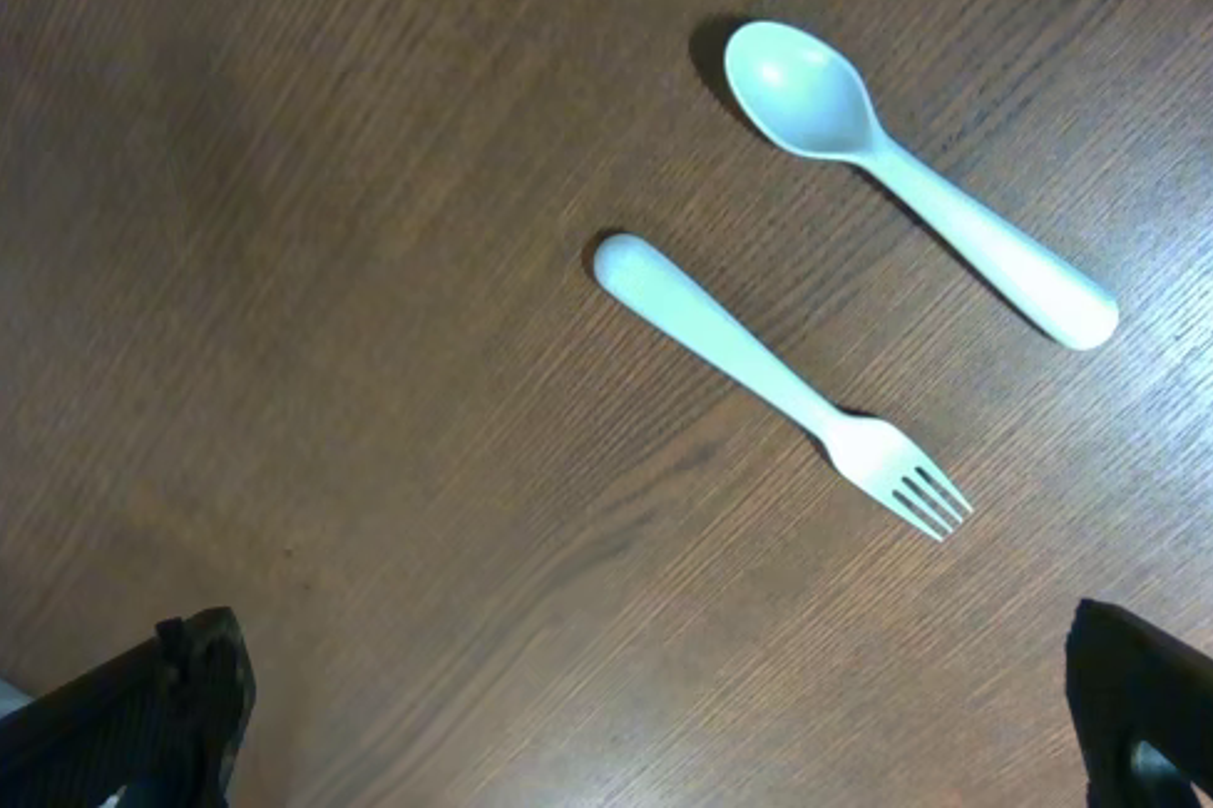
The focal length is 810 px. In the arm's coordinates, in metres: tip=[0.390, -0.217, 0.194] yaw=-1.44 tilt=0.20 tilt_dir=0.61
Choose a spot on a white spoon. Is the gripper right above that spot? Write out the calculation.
White spoon: at (796, 83)
Going straight down, the gripper lands at: (693, 321)
Gap right in the picture ≈ 0.032 m
Gap up in the picture ≈ 0.080 m
Picture right, in the arm's axes = (cos(yaw), sin(yaw)) = (cos(-1.44), sin(-1.44)) = (0.130, -0.991)
Picture up, in the arm's axes = (-sin(yaw), cos(yaw)) = (0.991, 0.130)
Move = gap right × picture right + gap up × picture up = 0.032 × (0.130, -0.991) + 0.080 × (0.991, 0.130) = (0.083, -0.021) m
New position = tip + move = (0.390, -0.217) + (0.083, -0.021) = (0.473, -0.238) m
Length of the move = √(0.083² + (-0.021)²) = 0.086 m
Lined up (within 0.02 m)? 0.086 ≥ 0.02, so no
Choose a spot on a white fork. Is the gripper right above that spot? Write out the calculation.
White fork: at (873, 451)
Going straight down, the gripper lands at: (693, 321)
Gap right in the picture ≈ 0.065 m
Gap up in the picture ≈ -0.047 m
Picture right, in the arm's axes = (cos(yaw), sin(yaw)) = (cos(-1.44), sin(-1.44)) = (0.130, -0.991)
Picture up, in the arm's axes = (-sin(yaw), cos(yaw)) = (0.991, 0.130)
Move = gap right × picture right + gap up × picture up = 0.065 × (0.130, -0.991) + (-0.047) × (0.991, 0.130) = (-0.038, -0.071) m
New position = tip + move = (0.390, -0.217) + (-0.038, -0.071) = (0.352, -0.288) m
Length of the move = √((-0.038)² + (-0.071)²) = 0.081 m
Lined up (within 0.02 m)? 0.081 ≥ 0.02, so no
